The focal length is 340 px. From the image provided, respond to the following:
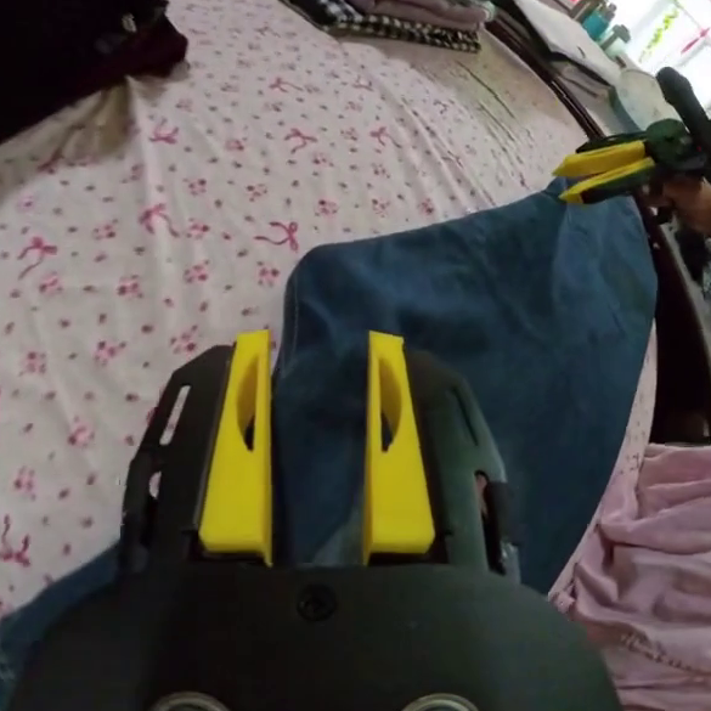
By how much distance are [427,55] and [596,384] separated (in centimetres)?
52.4

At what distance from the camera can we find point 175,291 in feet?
0.644

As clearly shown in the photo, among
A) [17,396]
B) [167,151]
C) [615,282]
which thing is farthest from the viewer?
[615,282]

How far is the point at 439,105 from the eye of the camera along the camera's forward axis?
1.196ft

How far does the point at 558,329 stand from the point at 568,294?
0.185ft

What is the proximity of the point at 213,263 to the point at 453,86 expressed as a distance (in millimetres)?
453

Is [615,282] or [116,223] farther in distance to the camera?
[615,282]

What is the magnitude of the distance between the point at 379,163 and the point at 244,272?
0.574ft

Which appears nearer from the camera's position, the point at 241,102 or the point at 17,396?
the point at 17,396

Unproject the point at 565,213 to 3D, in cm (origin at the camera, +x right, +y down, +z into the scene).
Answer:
(27.6, -17.8, 37.5)

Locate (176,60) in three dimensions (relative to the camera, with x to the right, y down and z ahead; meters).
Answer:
(-0.165, -0.284, 0.222)

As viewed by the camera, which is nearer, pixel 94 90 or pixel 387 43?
pixel 94 90

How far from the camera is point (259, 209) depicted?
23.2 cm

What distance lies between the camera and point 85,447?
155mm

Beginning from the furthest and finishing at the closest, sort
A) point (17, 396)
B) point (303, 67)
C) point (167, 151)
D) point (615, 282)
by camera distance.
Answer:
point (615, 282), point (303, 67), point (167, 151), point (17, 396)

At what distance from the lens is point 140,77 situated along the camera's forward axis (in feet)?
0.697

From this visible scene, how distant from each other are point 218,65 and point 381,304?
0.996ft

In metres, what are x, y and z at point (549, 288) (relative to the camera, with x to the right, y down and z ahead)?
(0.201, -0.066, 0.319)

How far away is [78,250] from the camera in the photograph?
0.174 m

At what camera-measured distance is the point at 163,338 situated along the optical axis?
0.615ft

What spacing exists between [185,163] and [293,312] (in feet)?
0.491

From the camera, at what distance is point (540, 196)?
0.362 m

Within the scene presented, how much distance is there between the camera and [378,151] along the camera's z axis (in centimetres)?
29.5
